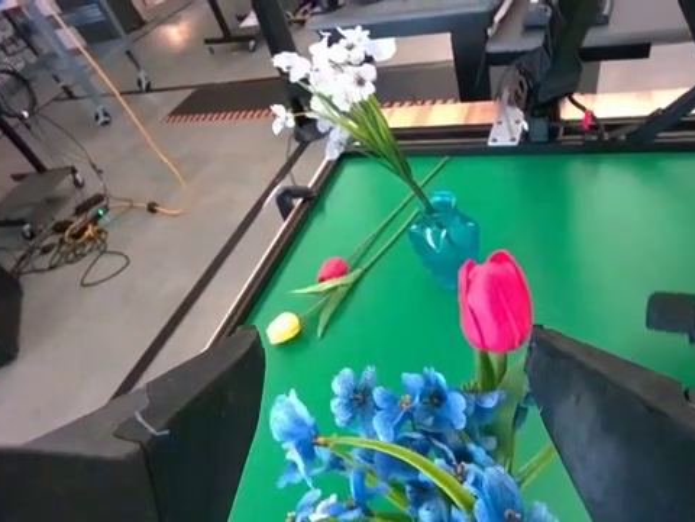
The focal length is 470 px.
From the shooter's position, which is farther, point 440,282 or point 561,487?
point 440,282

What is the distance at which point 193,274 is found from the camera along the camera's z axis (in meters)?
2.200

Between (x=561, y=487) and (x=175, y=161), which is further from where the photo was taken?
(x=175, y=161)

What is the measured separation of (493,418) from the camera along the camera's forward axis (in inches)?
8.97

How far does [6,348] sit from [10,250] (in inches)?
38.65

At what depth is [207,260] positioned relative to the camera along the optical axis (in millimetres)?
2254

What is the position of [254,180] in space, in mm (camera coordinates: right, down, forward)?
(-523, -450, 2647)

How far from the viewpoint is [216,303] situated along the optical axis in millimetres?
2015

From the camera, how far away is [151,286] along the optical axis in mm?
2230

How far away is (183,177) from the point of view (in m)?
2.907

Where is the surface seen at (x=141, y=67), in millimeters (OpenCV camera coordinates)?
(-1932, -1810, 4419)

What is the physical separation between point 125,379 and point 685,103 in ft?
6.367

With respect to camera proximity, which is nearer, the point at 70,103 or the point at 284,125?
the point at 284,125

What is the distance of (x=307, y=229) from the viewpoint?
797mm

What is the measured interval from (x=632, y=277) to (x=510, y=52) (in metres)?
0.586

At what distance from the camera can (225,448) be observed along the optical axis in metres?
0.082

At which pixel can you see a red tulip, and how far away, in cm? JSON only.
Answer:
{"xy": [494, 302], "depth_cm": 19.9}

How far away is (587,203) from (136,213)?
103.23 inches
